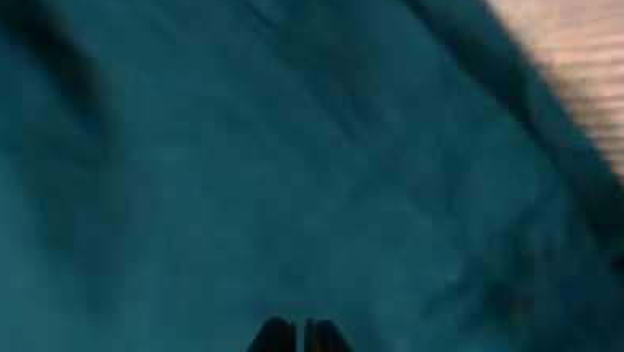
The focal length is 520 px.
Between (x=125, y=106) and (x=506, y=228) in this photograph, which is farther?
(x=125, y=106)

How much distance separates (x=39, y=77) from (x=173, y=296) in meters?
0.100

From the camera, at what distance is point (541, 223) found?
12.2 cm

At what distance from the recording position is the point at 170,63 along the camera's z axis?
0.161 metres

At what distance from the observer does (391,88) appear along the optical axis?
0.129m

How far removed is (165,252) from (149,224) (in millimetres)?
11

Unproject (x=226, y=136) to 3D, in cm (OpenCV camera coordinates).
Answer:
(-2.6, -1.2, 15.9)

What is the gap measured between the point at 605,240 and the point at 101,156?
0.163m

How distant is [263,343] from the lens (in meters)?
0.080

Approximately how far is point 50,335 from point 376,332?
15.7cm

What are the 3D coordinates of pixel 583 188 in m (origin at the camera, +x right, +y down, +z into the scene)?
(0.060, 0.003, 0.117)

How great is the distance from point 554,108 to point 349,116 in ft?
0.160

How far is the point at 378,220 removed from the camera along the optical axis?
0.468 feet

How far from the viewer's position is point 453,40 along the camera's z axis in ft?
0.389

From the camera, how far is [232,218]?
166mm

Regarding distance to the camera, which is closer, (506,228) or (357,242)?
(506,228)

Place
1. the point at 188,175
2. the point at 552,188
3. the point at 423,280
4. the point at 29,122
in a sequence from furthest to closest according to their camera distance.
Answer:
the point at 29,122, the point at 188,175, the point at 423,280, the point at 552,188

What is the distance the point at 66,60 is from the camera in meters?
0.187

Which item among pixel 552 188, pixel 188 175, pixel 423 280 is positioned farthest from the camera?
pixel 188 175

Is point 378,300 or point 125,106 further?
point 125,106

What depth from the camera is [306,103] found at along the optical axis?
5.59 inches

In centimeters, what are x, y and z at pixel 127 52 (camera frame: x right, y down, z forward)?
(-6.2, -4.1, 16.9)

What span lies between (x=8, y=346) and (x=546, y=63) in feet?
0.879
